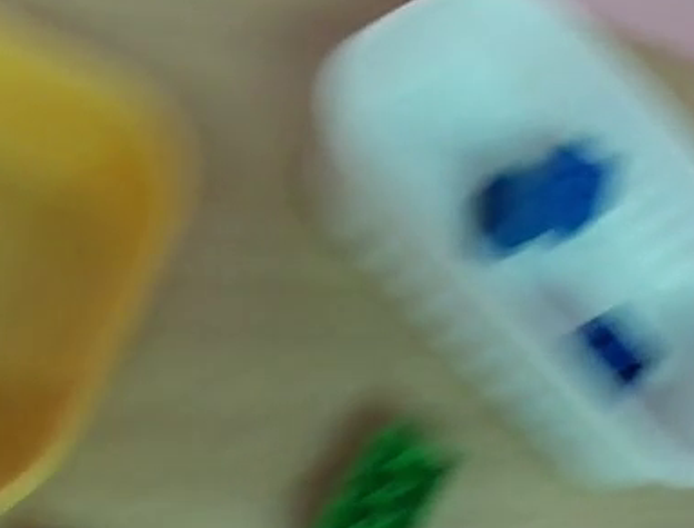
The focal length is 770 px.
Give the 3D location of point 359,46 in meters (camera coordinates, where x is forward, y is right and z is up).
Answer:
(0.304, 0.004, 0.089)

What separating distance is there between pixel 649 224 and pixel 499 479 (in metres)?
0.171

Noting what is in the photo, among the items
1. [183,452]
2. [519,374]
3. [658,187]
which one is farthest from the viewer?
[658,187]

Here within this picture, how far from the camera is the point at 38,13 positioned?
337mm

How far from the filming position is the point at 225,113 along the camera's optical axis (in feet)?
1.139

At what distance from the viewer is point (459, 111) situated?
15.50 inches

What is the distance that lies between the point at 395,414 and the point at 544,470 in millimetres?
74

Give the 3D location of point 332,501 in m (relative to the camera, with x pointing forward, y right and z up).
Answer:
(0.269, -0.006, -0.086)

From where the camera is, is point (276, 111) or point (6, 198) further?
point (276, 111)

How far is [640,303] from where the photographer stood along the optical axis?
38.4cm

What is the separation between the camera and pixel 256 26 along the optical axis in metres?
0.377

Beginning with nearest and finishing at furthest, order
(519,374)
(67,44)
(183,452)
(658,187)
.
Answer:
(183,452), (519,374), (67,44), (658,187)

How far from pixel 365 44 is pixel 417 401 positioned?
0.150 meters

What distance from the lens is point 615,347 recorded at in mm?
312

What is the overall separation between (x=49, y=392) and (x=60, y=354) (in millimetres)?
15

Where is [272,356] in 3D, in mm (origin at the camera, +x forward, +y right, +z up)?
(305, -30, -37)

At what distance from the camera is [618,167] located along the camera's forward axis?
0.386 m

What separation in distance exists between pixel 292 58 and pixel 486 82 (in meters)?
0.106

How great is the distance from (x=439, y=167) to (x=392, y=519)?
0.579 feet

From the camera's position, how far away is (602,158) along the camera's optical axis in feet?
1.181

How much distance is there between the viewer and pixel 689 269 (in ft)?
1.271

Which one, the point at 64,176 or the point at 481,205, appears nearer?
the point at 64,176

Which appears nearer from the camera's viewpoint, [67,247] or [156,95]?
[67,247]
